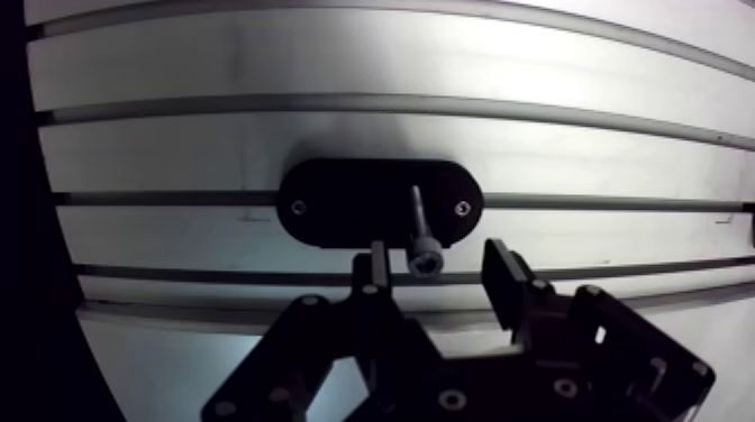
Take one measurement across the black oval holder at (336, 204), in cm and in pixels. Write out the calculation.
True size ≈ 10.4 cm
Edge pixels: (276, 202), (483, 206)
Size in the image = √((483 − 276)² + (206 − 202)²) = 207 px
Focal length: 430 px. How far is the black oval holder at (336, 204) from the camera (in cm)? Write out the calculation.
Depth = focal length × true size / size in the image = 430 × 10.4 / 207 = 21.6 cm
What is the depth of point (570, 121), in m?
0.210
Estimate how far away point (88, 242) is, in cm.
22.6
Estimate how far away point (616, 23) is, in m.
0.181
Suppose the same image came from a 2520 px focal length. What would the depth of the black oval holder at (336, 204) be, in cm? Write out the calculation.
Depth = focal length × true size / size in the image = 2520 × 10.4 / 207 = 126.6 cm
